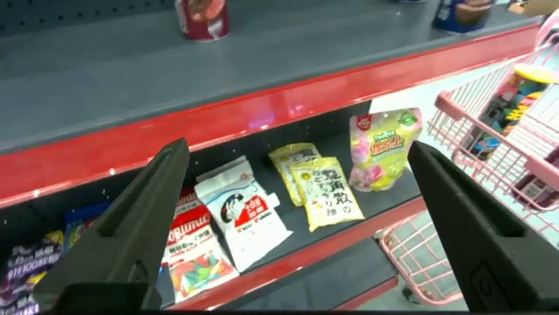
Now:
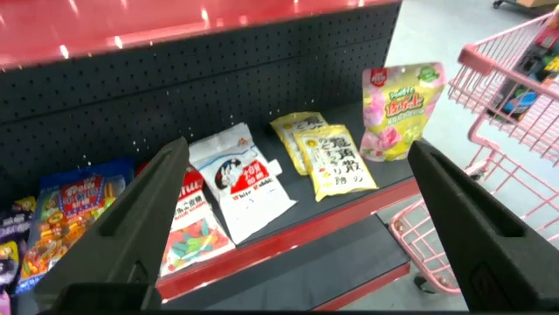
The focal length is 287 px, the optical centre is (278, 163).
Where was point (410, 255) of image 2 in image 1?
[399, 269]
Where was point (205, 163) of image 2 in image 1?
[212, 197]
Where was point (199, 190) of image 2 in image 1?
[207, 224]
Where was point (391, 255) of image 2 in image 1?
[381, 270]
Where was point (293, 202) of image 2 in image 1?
[290, 232]
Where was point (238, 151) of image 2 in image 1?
[241, 186]
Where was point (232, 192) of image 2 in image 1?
[236, 225]
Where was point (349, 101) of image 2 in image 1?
[341, 132]
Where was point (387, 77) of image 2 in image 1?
[371, 122]
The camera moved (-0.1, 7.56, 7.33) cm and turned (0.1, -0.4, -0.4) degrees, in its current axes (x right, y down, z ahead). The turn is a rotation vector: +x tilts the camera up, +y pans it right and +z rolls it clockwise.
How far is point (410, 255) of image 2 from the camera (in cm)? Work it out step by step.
Same point in image 1: (399, 269)
Lens distortion: small
With the camera's turn undone = (399, 269) rotated by (-0.1, 0.4, 0.4) degrees = (401, 271)
Shift in y = 271 - 255 = 16 px
Pixels from centre = 271 - 163 = 108 px
Depth = (focal length * move down - pixels from centre * move ahead) / shift = (287 * 7.56 - 108 * 7.33) / 16 = (2169.72 - 791.64) / 16 = 1378.08 / 16 = 86.1 cm
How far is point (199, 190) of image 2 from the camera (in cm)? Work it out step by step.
Same point in image 1: (207, 224)
Lens distortion: small
With the camera's turn undone = (207, 224) rotated by (-0.1, 0.4, 0.4) degrees = (209, 224)
Shift in y = 224 - 190 = 34 px
Pixels from centre = 224 - 163 = 61 px
Depth = (focal length * move down - pixels from centre * move ahead) / shift = (287 * 7.56 - 61 * 7.33) / 34 = (2169.72 - 447.13) / 34 = 1722.59 / 34 = 50.7 cm
